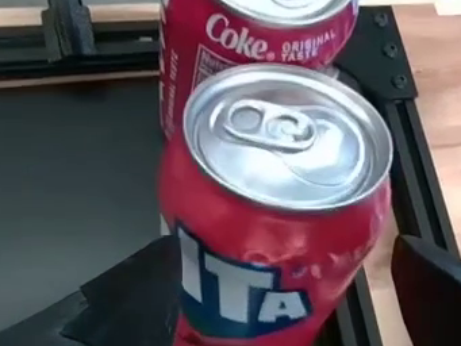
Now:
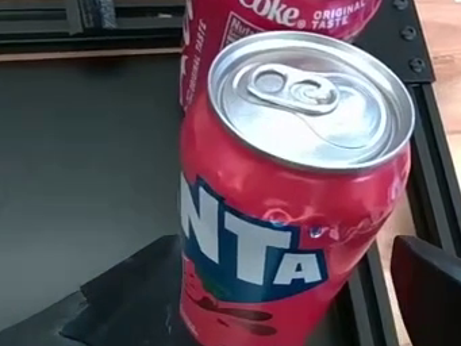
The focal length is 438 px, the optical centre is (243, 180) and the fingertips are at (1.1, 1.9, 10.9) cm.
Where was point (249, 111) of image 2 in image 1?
[226, 151]
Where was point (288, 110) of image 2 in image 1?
[265, 147]
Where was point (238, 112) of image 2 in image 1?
[215, 153]
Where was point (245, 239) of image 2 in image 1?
[226, 280]
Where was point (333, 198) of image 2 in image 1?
[313, 238]
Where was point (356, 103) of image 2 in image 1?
[333, 137]
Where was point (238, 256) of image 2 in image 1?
[220, 296]
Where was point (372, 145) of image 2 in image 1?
[351, 181]
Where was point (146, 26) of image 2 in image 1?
[125, 51]
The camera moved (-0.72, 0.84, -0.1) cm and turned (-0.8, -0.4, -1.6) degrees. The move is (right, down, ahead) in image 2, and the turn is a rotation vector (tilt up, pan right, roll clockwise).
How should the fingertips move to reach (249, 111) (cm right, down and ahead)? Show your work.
Match in image 1: (226, 151)
Lens distortion: small
Without the rotation = (226, 151) rotated by (0.8, 0.4, 1.6) degrees = (230, 144)
Shift in y = 144 - 111 = 33 px
Pixels from centre = 144 - 180 = -36 px
Depth = (focal length × move down - pixels from centre × move ahead) / shift = (438 × 0.84 - (-36) × (-0.1)) / 33 = (367.92 - 3.6) / 33 = 364.32 / 33 = 11.0 cm
Right of the camera = (x - centre x) × depth / focal length = (249 - 243) × 11.0 / 438 = 0.2 cm
Down from the camera = (y - centre y) × depth / focal length = (111 - 180) × 11.0 / 438 = -1.7 cm
From the fingertips = (right, down, depth) - fingertips = (0.2, -1.7, 11.0) - (1.1, 1.9, 10.9) = (-0.9, -3.6, 0.1) cm
Between the fingers? no
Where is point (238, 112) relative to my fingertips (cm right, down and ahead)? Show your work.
Match in image 1: (215, 153)
Lens distortion: small
Without the rotation = (215, 153) rotated by (0.8, 0.4, 1.6) degrees = (219, 146)
Shift in y = 146 - 112 = 34 px
Pixels from centre = 146 - 180 = -34 px
Depth = (focal length × move down - pixels from centre × move ahead) / shift = (438 × 0.84 - (-34) × (-0.1)) / 34 = (367.92 - 3.4) / 34 = 364.52 / 34 = 10.7 cm
Right of the camera = (x - centre x) × depth / focal length = (238 - 243) × 10.7 / 438 = -0.1 cm
Down from the camera = (y - centre y) × depth / focal length = (112 - 180) × 10.7 / 438 = -1.7 cm
From the fingertips = (right, down, depth) - fingertips = (-0.1, -1.7, 10.7) - (1.1, 1.9, 10.9) = (-1.2, -3.6, -0.2) cm
Between the fingers? no
